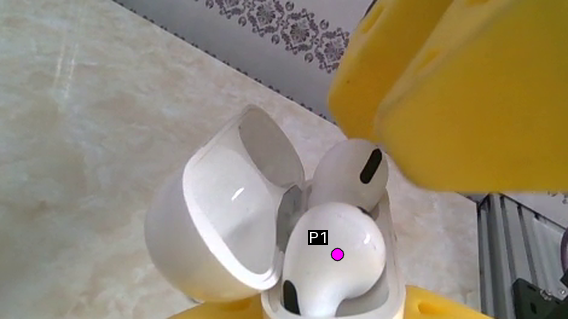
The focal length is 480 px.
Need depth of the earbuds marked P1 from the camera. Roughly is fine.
~7 centimeters
